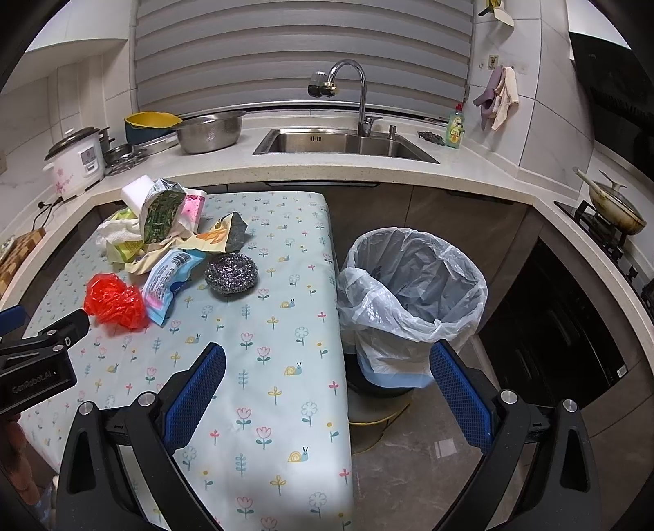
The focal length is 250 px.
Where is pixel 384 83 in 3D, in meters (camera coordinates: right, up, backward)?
(0.260, 0.884, -0.906)

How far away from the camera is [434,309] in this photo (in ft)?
1.730

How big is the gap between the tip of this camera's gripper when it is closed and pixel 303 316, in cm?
19.8

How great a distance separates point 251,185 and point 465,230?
68.7cm

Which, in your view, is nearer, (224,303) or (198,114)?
(224,303)

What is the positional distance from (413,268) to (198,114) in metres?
1.156

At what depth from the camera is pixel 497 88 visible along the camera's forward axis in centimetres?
64.1

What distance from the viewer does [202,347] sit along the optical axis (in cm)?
27.7

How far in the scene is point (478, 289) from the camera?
0.385m

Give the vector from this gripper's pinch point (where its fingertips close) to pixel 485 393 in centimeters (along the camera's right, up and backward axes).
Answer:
(5.3, -0.5, 6.1)

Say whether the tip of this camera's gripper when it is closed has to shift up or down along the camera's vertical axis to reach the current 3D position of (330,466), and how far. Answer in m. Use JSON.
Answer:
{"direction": "down", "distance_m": 0.145}

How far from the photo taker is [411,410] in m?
0.889

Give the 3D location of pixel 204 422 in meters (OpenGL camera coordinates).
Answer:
(-0.129, -0.155, -0.209)

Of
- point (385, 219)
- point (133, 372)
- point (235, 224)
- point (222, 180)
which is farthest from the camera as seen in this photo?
point (385, 219)

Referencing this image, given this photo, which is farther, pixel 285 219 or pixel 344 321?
pixel 285 219

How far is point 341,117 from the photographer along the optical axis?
0.977 metres

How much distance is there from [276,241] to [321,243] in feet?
0.269

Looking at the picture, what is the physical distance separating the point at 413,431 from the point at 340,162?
979 mm

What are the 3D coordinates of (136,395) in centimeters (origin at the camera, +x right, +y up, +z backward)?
(-23.2, -14.6, -21.4)

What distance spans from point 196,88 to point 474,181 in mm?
1212

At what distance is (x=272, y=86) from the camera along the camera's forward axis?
2.906ft

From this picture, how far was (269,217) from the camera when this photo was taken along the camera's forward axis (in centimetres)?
50.6

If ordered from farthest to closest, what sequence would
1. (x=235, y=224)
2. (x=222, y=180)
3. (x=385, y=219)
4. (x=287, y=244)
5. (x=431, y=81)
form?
(x=431, y=81), (x=385, y=219), (x=222, y=180), (x=287, y=244), (x=235, y=224)

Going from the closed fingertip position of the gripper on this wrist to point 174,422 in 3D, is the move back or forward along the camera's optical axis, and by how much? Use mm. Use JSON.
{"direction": "back", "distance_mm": 68}

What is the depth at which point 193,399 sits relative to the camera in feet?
0.253

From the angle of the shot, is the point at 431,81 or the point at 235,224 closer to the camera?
the point at 235,224

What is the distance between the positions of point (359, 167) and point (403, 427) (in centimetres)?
92.7
